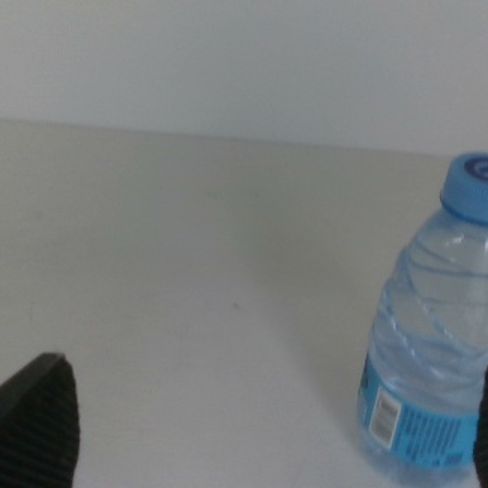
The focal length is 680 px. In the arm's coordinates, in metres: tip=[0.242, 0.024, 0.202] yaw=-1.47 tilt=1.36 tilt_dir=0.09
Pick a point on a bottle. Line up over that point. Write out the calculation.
Bottle: pixel (454, 299)
Where the gripper would land: below the picture
Error right in the picture ≈ 0.080 m
Error up in the picture ≈ 0.130 m
Picture right, in the arm's axes = (cos(yaw), sin(yaw)) = (cos(-1.47), sin(-1.47)) = (0.101, -0.995)
Picture up, in the arm's axes = (-sin(yaw), cos(yaw)) = (0.995, 0.101)
Move = error right × picture right + error up × picture up = 0.080 × (0.101, -0.995) + 0.130 × (0.995, 0.101) = (0.137, -0.066) m
Goal = tip + move = (0.242, 0.024) + (0.137, -0.066) = (0.379, -0.042) m
Length of the move = √(0.137² + (-0.066)²) = 0.152 m
Lined up before moving (within 0.02 m)? 0.152 ≥ 0.02, so no
